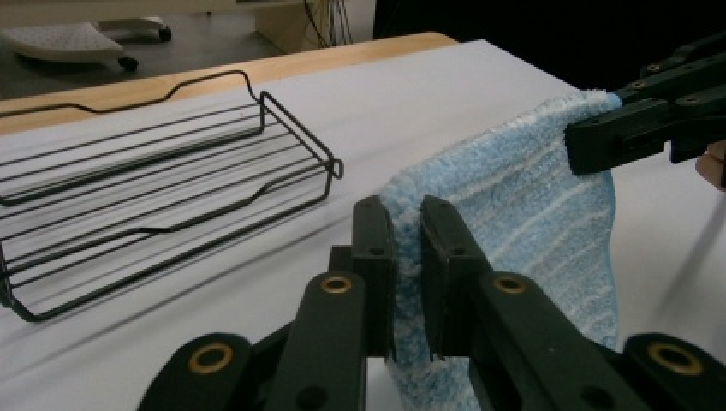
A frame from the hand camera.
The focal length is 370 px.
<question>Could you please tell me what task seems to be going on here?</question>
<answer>Handling a cloth with two grippers</answer>
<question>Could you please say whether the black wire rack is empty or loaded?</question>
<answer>Empty</answer>
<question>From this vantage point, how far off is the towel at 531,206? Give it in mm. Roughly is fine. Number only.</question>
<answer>147</answer>
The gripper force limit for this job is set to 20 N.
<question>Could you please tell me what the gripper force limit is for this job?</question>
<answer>The gripper force limit is 20 N.</answer>
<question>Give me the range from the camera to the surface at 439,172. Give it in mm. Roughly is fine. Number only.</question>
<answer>113</answer>
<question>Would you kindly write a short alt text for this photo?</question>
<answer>Robot grippers at work beside a wire rack</answer>
